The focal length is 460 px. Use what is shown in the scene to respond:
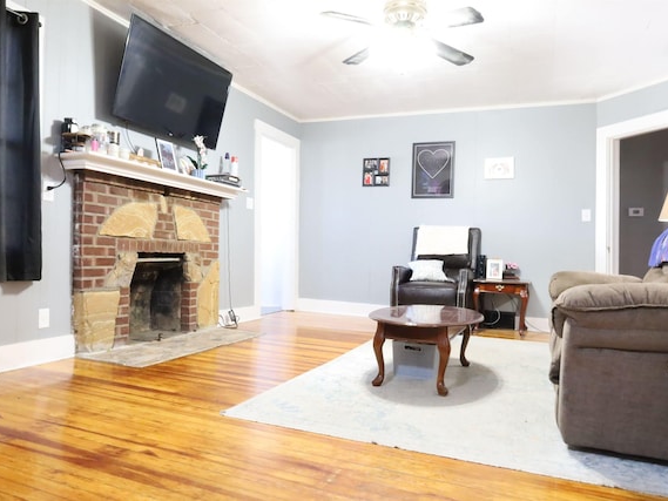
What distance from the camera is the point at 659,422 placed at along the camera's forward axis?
154 centimetres

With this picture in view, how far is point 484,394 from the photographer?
93.5 inches

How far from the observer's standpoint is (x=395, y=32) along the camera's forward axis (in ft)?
9.99

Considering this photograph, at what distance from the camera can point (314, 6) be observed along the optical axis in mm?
2976

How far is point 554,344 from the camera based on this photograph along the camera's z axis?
2072 mm

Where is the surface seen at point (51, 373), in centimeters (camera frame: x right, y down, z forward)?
(-163, 71, 263)

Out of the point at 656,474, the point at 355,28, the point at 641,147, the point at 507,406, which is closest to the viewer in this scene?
the point at 656,474

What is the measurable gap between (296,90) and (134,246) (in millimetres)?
2363

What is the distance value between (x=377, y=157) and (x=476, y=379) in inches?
134

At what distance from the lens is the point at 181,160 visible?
3.85 m

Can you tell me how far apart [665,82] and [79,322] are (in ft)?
16.9

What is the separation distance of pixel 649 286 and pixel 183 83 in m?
3.42

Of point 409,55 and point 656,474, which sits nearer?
point 656,474

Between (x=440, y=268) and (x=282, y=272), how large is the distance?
2127 mm

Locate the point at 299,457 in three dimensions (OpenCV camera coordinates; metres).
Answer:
(-0.12, 0.74, 1.63)

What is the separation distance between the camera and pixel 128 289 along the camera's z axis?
333 cm

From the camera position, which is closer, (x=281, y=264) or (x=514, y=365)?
(x=514, y=365)

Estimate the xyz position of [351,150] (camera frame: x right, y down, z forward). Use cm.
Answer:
(22, -122, 563)

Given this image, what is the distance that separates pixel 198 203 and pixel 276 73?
1410 millimetres

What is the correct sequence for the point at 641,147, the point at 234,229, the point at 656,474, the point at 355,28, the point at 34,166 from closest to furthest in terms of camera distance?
the point at 656,474, the point at 34,166, the point at 355,28, the point at 234,229, the point at 641,147

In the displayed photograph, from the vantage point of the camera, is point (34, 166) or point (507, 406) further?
point (34, 166)

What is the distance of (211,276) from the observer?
419 centimetres

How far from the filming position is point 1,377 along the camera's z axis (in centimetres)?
254
